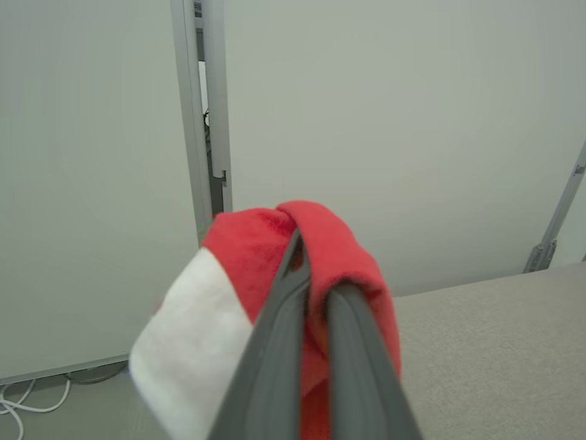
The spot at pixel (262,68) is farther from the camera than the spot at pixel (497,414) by 21 cm.
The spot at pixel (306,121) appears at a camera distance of 56 cm.
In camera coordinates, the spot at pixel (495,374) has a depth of 33 cm.
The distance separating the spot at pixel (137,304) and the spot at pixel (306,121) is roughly 51 cm.
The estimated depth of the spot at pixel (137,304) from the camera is 65 cm.
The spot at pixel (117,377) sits 73 cm from the camera.
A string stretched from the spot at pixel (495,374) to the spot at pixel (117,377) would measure 80 cm.
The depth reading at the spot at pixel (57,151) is 48 cm.
